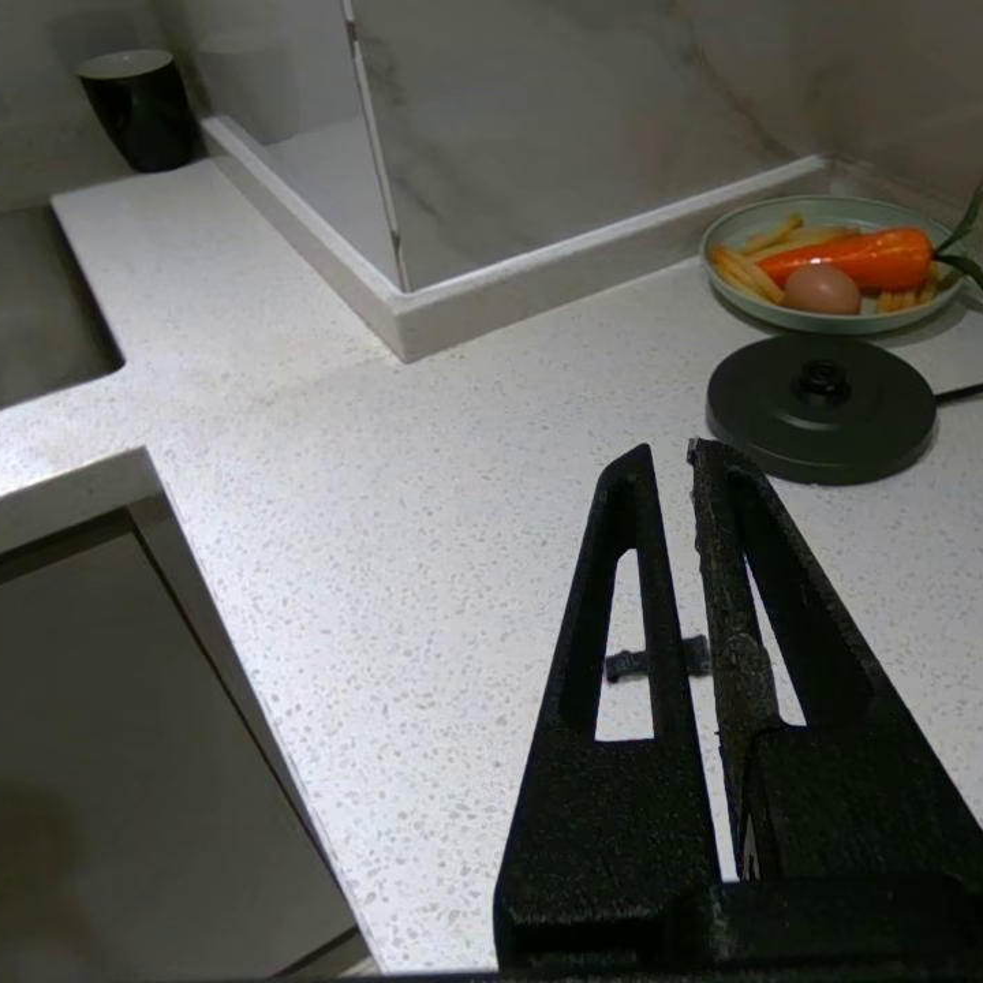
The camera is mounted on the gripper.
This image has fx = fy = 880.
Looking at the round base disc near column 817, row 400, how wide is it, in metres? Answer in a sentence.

The round base disc near column 817, row 400 is roughly 0.138 metres across.

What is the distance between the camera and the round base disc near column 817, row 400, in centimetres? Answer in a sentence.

The estimated depth of the round base disc near column 817, row 400 from the camera is 54.8 centimetres.

